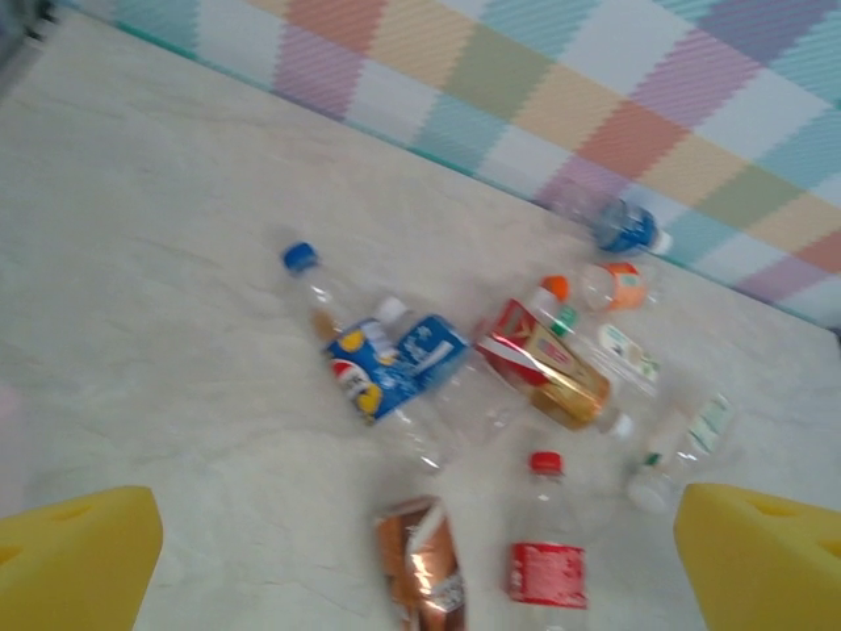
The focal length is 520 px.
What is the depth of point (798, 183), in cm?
59.4
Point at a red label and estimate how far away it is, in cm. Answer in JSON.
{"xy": [547, 571], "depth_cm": 41.2}
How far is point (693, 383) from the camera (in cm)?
64.2
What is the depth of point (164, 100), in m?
0.523
